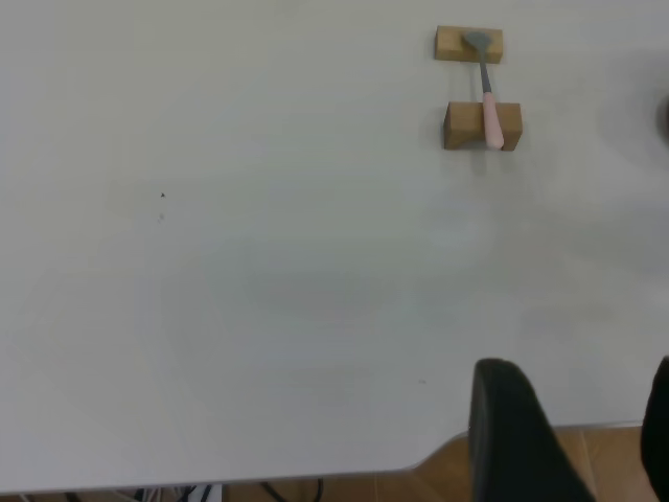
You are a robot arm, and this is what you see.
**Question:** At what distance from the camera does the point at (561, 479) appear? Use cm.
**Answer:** 8.6

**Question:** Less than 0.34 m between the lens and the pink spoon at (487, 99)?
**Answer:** Nope.

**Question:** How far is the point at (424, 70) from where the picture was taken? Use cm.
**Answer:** 59.0

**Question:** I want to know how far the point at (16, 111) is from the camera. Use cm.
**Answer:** 57.1

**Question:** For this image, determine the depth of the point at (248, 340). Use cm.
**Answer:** 47.9

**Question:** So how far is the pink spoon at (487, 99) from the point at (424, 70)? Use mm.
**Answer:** 90

